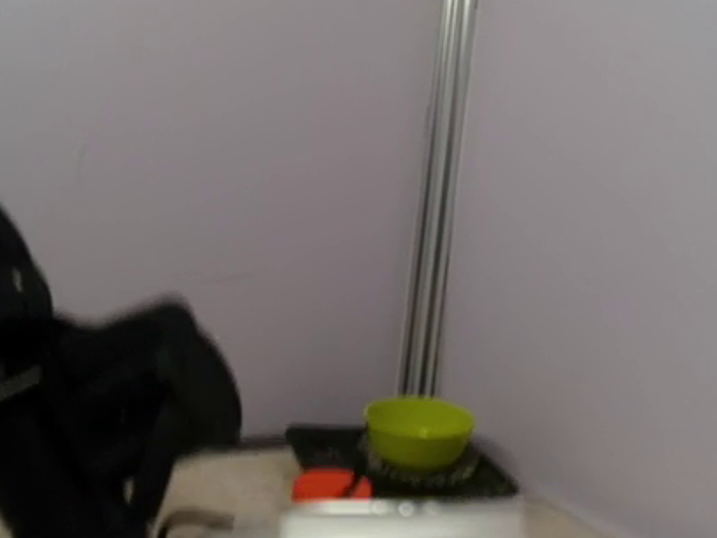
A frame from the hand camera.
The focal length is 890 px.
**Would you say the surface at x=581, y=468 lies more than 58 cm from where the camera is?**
yes

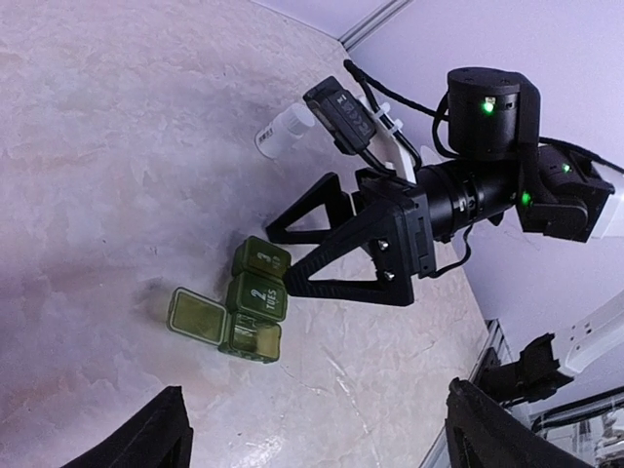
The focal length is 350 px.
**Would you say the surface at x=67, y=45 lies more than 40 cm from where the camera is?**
no

